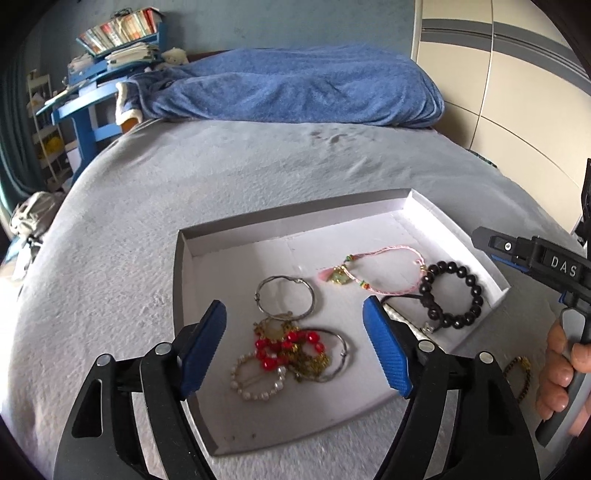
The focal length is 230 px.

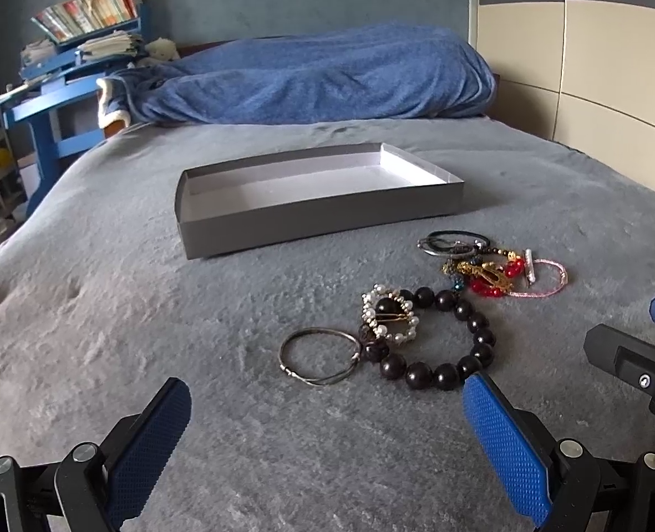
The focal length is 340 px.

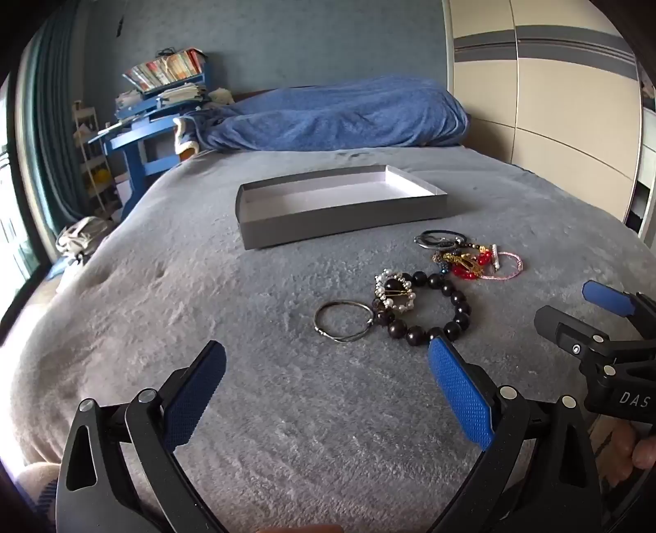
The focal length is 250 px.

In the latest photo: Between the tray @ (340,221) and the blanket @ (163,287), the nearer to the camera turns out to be the blanket.
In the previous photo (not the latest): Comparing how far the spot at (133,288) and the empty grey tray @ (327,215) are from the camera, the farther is the empty grey tray @ (327,215).
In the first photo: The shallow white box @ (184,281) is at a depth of 173 millimetres.
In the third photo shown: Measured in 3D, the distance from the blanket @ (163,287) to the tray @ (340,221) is 224 millimetres.
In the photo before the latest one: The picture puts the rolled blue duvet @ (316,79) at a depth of 1018 millimetres.
